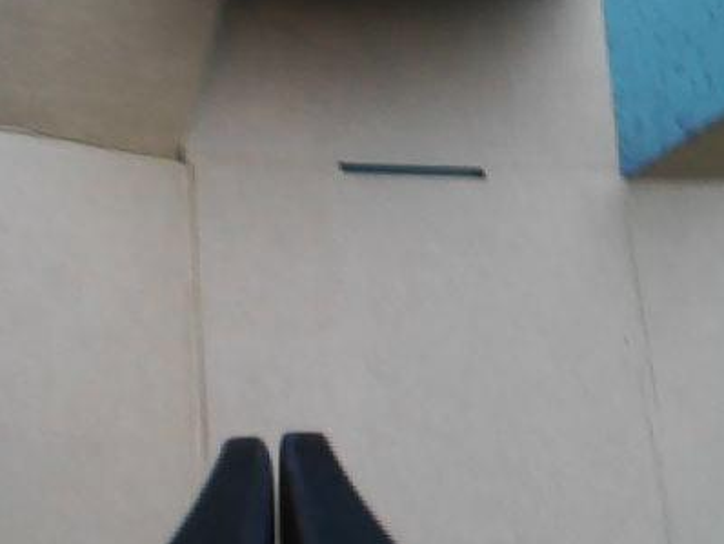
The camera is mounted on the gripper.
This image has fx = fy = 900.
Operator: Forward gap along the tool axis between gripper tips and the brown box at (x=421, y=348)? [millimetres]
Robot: 226
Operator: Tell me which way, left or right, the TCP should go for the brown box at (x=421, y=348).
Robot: right
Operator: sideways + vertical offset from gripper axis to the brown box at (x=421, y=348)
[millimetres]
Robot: right 62, down 87
